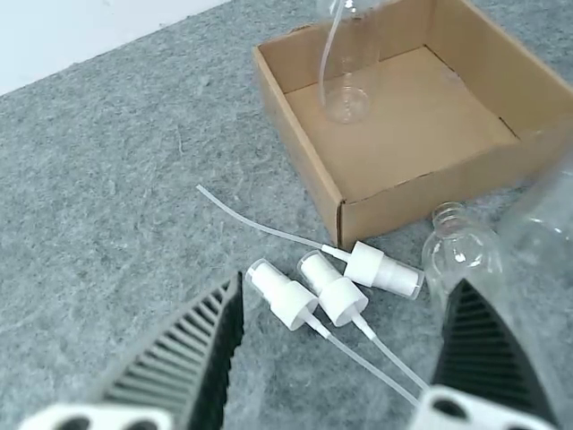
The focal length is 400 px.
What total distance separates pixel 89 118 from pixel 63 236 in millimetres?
124

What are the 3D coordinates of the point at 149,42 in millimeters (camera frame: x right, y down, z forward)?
(-135, -175, 402)

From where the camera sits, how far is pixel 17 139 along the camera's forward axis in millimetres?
354

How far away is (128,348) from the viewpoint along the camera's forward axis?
229mm

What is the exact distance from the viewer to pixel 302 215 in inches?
10.32

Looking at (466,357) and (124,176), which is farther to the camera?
(124,176)

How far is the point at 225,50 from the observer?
37.7 cm

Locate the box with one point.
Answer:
(420, 192)

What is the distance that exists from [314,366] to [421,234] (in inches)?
4.06

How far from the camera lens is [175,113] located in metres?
0.34

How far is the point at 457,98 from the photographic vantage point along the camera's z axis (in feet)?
1.02

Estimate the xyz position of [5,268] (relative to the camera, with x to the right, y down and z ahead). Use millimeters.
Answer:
(-190, 33, 274)

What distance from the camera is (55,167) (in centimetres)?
32.4

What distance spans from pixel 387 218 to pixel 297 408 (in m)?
0.11

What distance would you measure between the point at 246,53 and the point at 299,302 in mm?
257

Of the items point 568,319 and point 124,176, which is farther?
point 124,176

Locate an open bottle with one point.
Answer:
(457, 256)

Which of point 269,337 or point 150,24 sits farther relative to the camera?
point 150,24

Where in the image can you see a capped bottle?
(345, 101)

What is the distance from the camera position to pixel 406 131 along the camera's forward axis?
0.30 metres
